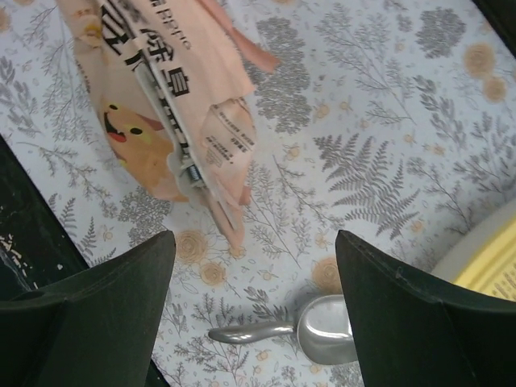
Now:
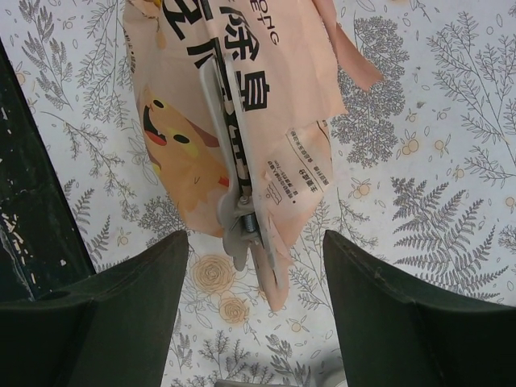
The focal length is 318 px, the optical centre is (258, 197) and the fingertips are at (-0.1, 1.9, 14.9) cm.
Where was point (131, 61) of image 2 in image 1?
[86, 84]
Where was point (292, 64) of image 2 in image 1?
[204, 61]
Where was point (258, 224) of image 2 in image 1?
[199, 173]
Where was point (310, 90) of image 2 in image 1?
[222, 77]
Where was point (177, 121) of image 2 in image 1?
[130, 117]
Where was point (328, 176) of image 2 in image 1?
[253, 138]
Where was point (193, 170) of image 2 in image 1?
[151, 155]
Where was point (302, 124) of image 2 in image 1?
[221, 101]
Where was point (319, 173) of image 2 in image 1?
[246, 138]
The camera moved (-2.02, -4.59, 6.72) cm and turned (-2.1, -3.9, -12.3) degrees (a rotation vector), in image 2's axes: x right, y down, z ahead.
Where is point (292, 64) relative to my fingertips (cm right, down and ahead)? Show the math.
Same point in image 1: (204, 61)
Lens distortion: small
Without the rotation = (204, 61) rotated by (2.1, 3.9, 12.3) degrees = (257, 42)
Shift in x = 257 - 292 = -35 px
Pixels from centre = 257 - 258 = -1 px
Depth = (focal length × move right - pixels from centre × move ahead) / shift = (318 × (-2.02) - (-1) × 6.72) / (-35) = (-642.36 - (-6.72)) / (-35) = -635.64 / (-35) = 18.2 cm
Right of the camera = (x - centre x) × depth / focal length = (292 - 258) × 18.2 / 318 = 1.9 cm
Down from the camera = (y - centre y) × depth / focal length = (64 - 197) × 18.2 / 318 = -7.6 cm
From the fingertips = (right, down, depth) - fingertips = (1.9, -7.6, 18.2) - (-0.1, 1.9, 14.9) = (2.0, -9.5, 3.3) cm
Would the fingertips close on that exact spot? no
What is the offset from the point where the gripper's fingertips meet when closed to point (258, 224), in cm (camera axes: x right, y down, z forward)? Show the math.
Same point in image 1: (199, 173)
Lens distortion: small
Without the rotation = (199, 173) rotated by (2.1, 3.9, 12.3) degrees = (228, 152)
Shift in y = 152 - 224 = -72 px
Pixels from centre = 152 - 197 = -45 px
Depth = (focal length × move down - pixels from centre × move ahead) / shift = (318 × (-4.59) - (-45) × 6.72) / (-72) = (-1459.62 - (-302.4)) / (-72) = -1157.22 / (-72) = 16.1 cm
Right of the camera = (x - centre x) × depth / focal length = (258 - 258) × 16.1 / 318 = 0.0 cm
Down from the camera = (y - centre y) × depth / focal length = (224 - 197) × 16.1 / 318 = 1.4 cm
From the fingertips = (right, down, depth) - fingertips = (0.0, 1.4, 16.1) - (-0.1, 1.9, 14.9) = (0.1, -0.5, 1.2) cm
Would the fingertips close on that exact spot? maybe
